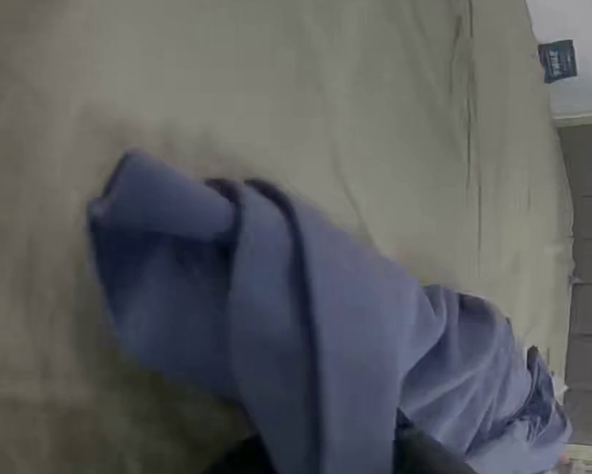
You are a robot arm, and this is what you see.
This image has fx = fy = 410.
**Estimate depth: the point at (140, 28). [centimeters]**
Approx. 7.7 centimeters.

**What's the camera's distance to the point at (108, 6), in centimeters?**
Approx. 7.0 centimeters.

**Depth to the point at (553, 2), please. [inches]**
Approx. 35.3 inches.

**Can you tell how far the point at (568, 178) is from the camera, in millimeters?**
Approx. 1168 millimeters.

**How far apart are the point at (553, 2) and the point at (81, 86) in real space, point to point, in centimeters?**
Approx. 130.8 centimeters.

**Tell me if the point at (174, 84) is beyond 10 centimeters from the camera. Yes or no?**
No.

